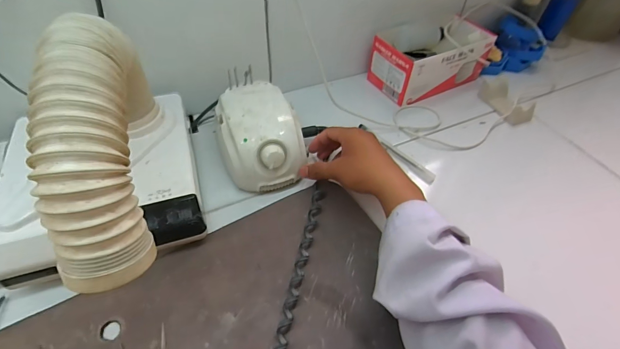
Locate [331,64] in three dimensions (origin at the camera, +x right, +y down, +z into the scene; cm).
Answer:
(4.1, -20.8, 62.0)

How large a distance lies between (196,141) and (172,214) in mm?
180

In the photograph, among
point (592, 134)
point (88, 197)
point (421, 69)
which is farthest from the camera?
point (592, 134)

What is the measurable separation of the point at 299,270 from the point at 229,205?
129mm

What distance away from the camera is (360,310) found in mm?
343

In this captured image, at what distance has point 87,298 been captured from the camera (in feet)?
1.126

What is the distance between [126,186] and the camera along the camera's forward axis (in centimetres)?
24.5

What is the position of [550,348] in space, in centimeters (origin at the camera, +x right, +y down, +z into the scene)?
(19.7, 14.3, 26.5)

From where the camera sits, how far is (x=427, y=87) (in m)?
0.557

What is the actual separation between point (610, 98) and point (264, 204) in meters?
0.943

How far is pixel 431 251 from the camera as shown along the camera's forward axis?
0.281 meters

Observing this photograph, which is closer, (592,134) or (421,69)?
(421,69)

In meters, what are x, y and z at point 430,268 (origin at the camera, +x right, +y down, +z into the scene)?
(0.103, 0.080, 0.276)

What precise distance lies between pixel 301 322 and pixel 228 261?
0.105m

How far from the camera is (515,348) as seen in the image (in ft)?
0.802

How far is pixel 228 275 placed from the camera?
0.362m

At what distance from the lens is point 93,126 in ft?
0.751

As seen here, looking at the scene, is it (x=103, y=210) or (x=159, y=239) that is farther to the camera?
(x=159, y=239)

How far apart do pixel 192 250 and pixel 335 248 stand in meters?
0.163

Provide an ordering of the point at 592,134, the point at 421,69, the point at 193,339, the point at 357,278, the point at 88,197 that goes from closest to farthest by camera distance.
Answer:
the point at 88,197 < the point at 193,339 < the point at 357,278 < the point at 421,69 < the point at 592,134

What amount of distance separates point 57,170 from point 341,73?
1.643 ft

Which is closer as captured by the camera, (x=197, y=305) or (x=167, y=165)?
(x=197, y=305)

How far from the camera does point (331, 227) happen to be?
1.334 ft
